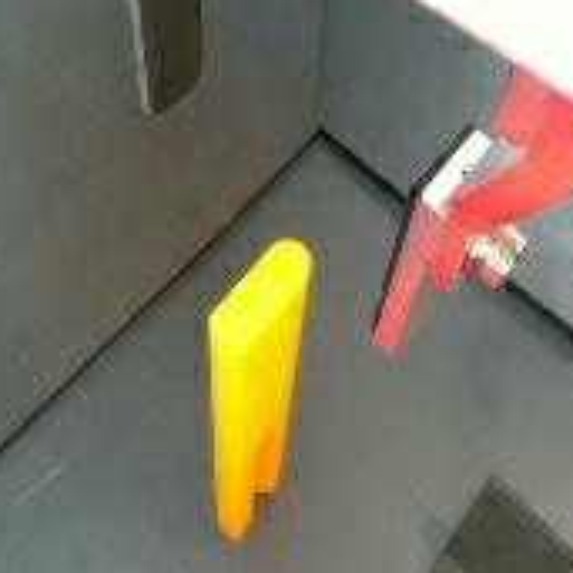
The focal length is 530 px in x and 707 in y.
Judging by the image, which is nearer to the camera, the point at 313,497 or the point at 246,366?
the point at 246,366

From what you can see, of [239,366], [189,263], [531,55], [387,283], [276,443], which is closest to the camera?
[531,55]

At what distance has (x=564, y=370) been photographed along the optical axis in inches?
13.76

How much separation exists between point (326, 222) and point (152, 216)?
12.8cm

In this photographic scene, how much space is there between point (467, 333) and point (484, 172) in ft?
0.89

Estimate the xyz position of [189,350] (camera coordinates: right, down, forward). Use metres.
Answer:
(-0.062, 0.031, 0.331)

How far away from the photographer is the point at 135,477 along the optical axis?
0.29 meters

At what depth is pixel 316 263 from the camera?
37.3 cm

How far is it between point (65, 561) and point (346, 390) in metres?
0.18

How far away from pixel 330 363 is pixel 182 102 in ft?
0.53

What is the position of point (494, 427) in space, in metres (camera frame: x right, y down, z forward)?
(0.124, 0.064, 0.327)

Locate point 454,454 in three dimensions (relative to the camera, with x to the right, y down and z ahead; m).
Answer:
(0.098, 0.074, 0.316)

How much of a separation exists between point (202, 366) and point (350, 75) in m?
0.21

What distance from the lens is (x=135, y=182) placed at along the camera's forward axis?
0.33 m

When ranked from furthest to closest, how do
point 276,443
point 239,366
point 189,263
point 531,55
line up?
1. point 189,263
2. point 276,443
3. point 239,366
4. point 531,55

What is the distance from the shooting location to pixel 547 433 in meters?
0.33

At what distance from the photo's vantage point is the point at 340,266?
373 mm

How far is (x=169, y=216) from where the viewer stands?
0.34m

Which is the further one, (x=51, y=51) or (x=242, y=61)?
(x=242, y=61)

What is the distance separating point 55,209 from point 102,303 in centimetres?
5.1

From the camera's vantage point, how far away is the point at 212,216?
0.36 meters

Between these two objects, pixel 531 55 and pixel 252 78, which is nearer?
pixel 531 55

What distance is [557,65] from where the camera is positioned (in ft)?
0.23
